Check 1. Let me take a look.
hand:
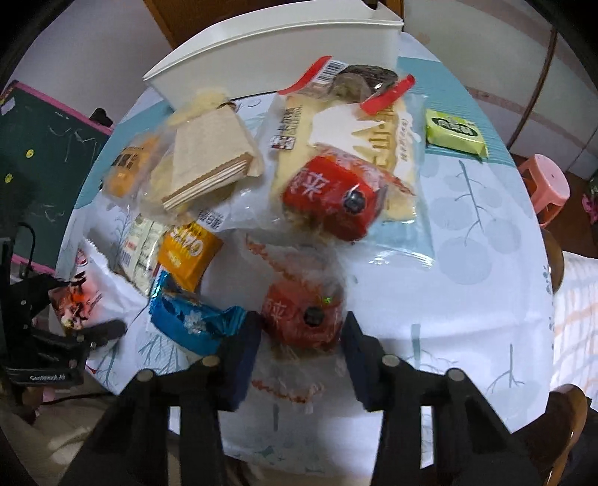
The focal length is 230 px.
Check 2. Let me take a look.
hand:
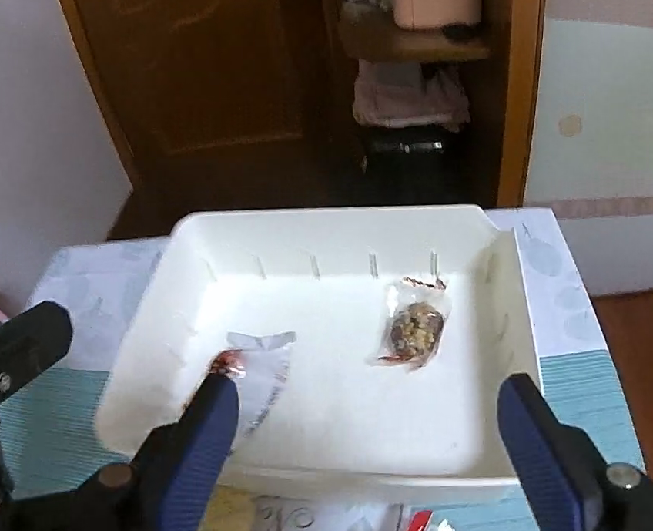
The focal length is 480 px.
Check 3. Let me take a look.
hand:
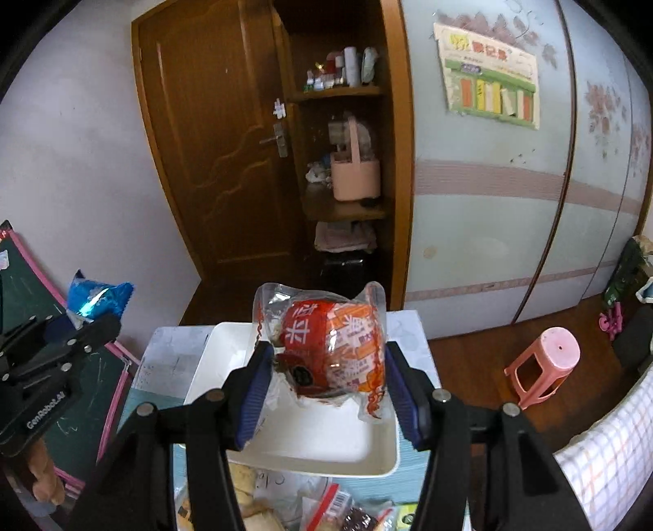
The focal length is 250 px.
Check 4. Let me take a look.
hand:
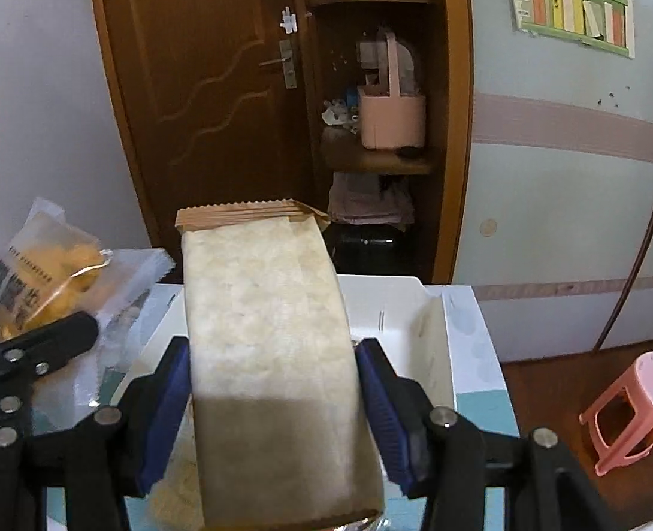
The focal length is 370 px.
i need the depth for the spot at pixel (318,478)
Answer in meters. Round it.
0.09 metres

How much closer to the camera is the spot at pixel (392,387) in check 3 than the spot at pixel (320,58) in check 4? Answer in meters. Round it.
1.11 metres

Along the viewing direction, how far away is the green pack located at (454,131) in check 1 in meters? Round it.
0.13 metres

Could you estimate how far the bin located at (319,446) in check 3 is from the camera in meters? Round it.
0.33 metres

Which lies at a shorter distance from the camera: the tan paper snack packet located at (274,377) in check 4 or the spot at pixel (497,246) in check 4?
The tan paper snack packet located at (274,377) in check 4

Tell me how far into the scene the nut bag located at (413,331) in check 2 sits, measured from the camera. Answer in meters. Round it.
0.40 metres

